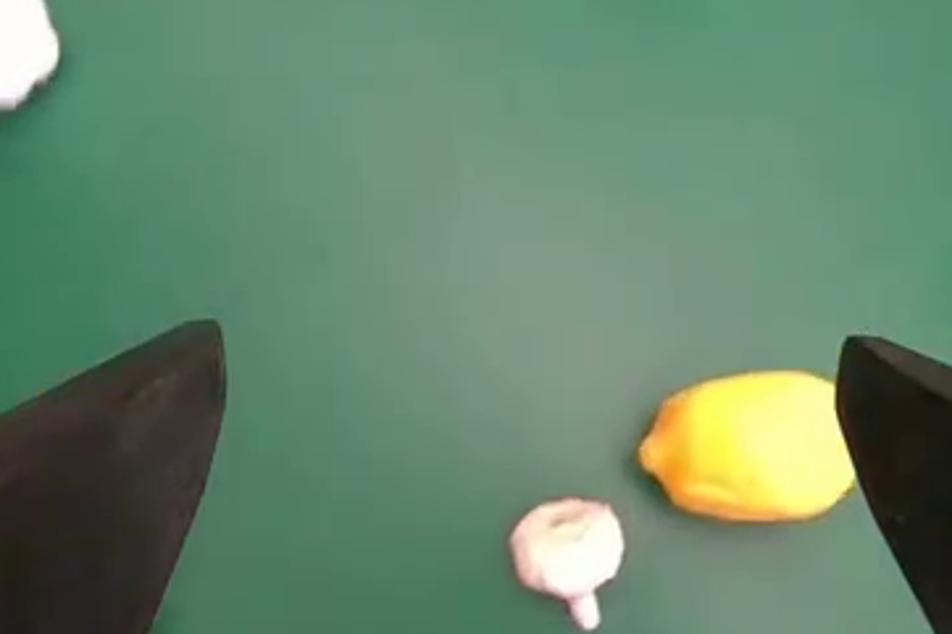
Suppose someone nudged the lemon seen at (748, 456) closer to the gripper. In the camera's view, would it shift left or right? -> Left.
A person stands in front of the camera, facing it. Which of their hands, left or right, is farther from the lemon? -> Right.
